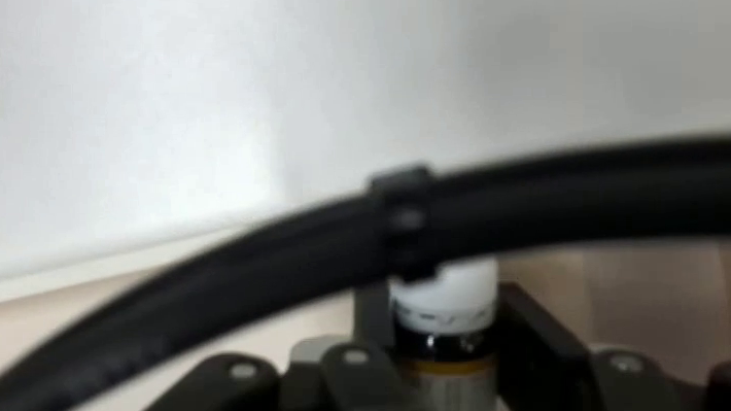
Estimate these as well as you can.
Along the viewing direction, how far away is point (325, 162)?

22.2 centimetres

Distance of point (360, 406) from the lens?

10.6 centimetres

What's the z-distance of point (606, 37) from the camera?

21.4 centimetres

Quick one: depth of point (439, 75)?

21.8 centimetres

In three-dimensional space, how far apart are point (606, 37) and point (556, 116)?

2.5 centimetres

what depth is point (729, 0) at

21.1 centimetres

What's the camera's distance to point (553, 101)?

21.7 centimetres

